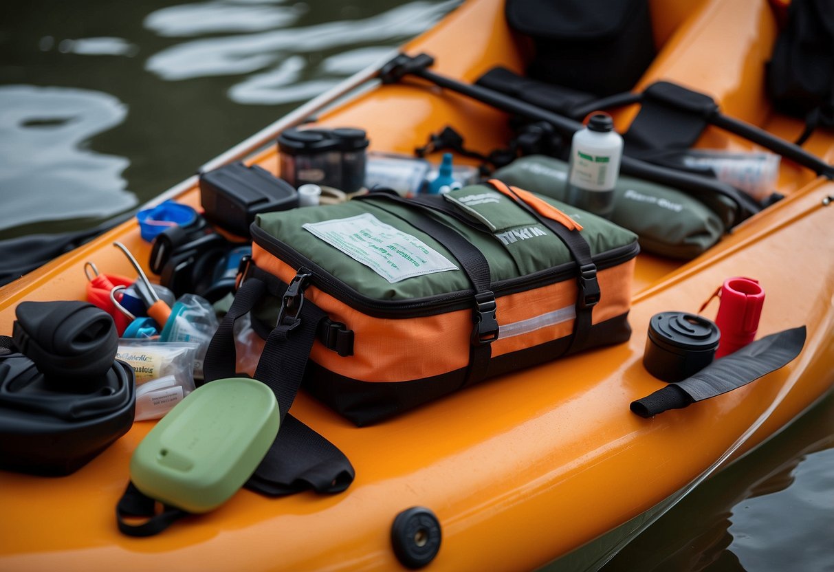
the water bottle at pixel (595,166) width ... 0.06 meters.
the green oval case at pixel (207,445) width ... 0.09 meters.
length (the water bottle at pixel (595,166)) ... 0.12 meters.
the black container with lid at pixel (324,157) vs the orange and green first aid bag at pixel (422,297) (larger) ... The orange and green first aid bag.
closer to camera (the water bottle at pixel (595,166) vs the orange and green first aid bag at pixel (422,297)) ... The orange and green first aid bag.
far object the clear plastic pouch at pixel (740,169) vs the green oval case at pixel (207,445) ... The clear plastic pouch.
